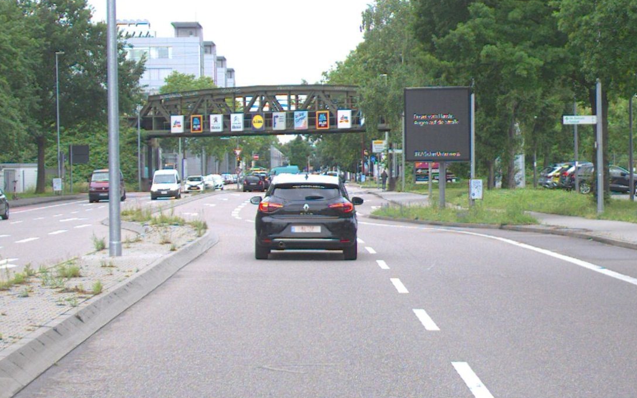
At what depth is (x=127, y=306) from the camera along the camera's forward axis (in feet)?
67.0

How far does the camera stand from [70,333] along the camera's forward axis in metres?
16.4

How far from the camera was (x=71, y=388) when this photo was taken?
45.1ft

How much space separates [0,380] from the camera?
1295cm

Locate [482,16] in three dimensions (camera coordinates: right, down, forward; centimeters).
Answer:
(556, -614, 6783)

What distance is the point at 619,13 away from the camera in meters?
48.9

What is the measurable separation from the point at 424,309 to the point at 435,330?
3123 millimetres

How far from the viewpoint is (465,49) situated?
219 feet

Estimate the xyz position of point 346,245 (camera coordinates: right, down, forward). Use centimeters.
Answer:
(46, 74, 3249)

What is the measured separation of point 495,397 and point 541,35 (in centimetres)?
5322

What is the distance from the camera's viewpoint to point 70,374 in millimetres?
14746

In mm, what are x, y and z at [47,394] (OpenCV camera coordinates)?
(-1762, 1263, 13153)

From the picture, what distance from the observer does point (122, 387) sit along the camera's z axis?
547 inches

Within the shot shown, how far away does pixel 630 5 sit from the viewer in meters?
47.8
